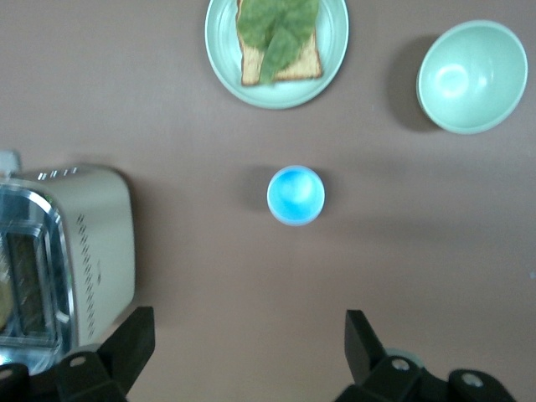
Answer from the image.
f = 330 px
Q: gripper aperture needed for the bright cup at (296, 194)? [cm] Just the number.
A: 8.0
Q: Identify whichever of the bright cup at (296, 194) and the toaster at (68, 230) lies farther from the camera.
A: bright cup
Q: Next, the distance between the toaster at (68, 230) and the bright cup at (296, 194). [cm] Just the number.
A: 31.1
